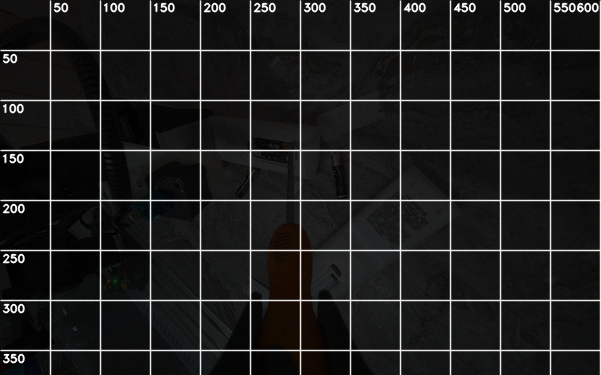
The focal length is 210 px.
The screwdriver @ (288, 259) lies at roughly 87 millimeters from the camera.
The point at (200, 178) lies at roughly 144 millimeters from the camera.
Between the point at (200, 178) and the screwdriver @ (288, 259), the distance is 89 millimeters.
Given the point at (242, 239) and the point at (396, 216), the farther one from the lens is the point at (242, 239).
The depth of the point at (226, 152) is 244 millimeters.
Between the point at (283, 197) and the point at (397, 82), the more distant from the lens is the point at (283, 197).
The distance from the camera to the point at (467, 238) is 168 millimeters.
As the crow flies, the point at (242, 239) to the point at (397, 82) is 236 millimeters.
